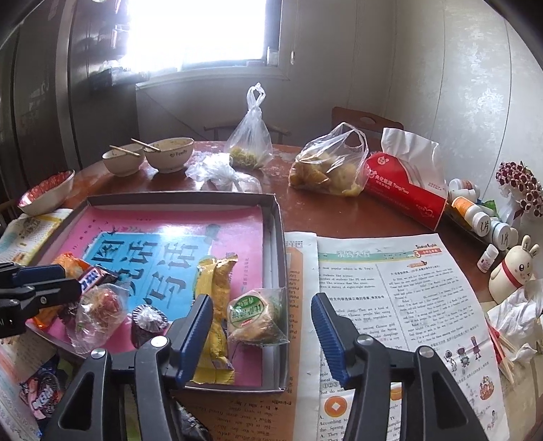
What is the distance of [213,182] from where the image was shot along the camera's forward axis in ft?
1.167

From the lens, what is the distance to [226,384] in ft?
0.352

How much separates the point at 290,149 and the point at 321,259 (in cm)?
44.5

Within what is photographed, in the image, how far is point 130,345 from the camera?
12.6cm

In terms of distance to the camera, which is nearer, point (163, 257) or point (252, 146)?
point (163, 257)

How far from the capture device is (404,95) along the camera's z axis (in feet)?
2.907

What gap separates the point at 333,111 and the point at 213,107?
65.7 centimetres

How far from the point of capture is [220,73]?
1010 mm

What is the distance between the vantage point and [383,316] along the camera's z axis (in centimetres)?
18.2

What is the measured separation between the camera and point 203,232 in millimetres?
249

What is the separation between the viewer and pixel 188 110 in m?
1.114

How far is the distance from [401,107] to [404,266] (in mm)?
1130

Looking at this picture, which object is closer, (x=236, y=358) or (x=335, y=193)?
(x=236, y=358)

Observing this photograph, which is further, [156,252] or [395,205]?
[395,205]

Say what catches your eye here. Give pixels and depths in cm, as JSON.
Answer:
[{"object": "round brown table", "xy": [338, 220], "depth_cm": 31.8}, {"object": "green-labelled cake", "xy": [255, 313], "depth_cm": 13.5}, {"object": "red tissue pack", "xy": [405, 191], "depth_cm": 33.6}]

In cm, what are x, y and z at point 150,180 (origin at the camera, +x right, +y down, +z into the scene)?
(-25.2, -9.0, 40.4)

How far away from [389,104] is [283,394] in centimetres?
142.2

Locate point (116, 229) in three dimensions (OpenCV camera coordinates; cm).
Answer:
(-20.9, 0.7, 24.3)
